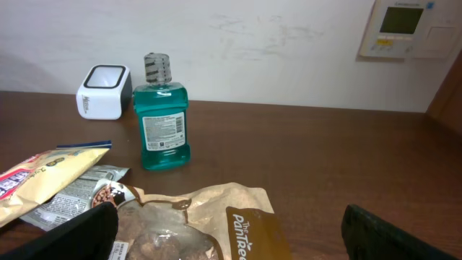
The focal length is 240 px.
Question: in the image, relative to the barcode, is the snack packet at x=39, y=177 left or right?
Answer: left

Question: Assuming the gripper does not move, does the blue bottle need to slide leftward to line up with it? Reply YES or NO.
Answer: NO

Question: Please state whether the snack packet is down or up from the barcode in the image frame.
Answer: down

